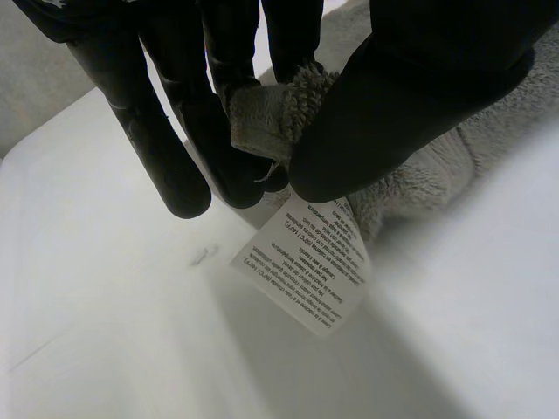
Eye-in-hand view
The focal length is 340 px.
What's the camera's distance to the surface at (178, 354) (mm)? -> 248 millimeters
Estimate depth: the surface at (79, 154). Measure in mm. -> 504 millimeters
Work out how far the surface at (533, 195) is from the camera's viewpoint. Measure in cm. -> 20.8 centimeters
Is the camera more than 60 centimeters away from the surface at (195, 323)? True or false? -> False
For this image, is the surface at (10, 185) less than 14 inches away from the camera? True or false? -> False
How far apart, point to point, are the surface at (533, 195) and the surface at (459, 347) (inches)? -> 4.1 inches
